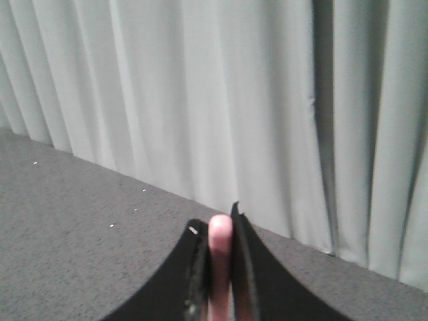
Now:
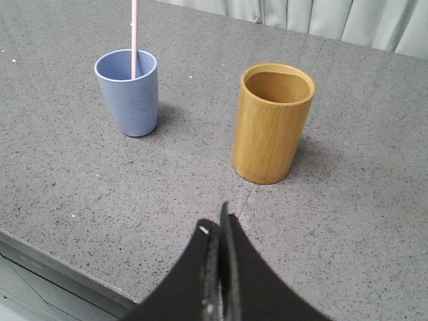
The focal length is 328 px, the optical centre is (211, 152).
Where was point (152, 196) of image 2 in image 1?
out of view
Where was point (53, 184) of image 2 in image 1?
out of view
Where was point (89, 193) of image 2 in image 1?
out of view
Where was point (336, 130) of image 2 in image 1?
out of view
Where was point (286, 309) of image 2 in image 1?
on the gripper
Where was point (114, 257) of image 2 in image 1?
out of view
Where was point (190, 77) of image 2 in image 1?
out of view
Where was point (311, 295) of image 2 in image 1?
out of view
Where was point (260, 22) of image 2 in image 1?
[333, 254]
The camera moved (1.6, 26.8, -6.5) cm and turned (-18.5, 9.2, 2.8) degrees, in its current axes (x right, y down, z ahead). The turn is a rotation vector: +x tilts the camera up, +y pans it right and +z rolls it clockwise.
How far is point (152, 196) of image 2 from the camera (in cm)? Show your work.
In image 1: out of view, so can't triangulate
Depth ≈ 41.1 cm
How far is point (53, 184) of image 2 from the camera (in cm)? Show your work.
In image 1: out of view, so can't triangulate
Depth ≈ 42.2 cm
